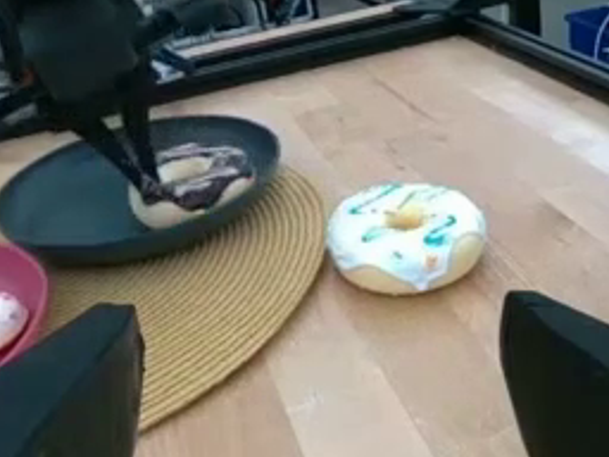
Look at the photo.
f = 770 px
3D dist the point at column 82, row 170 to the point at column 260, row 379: 300 mm
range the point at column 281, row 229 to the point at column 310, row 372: 131 mm
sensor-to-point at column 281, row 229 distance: 463 mm
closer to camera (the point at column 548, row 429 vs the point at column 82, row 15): The point at column 548, row 429
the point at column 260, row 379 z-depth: 349 mm
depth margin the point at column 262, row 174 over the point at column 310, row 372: 135 mm
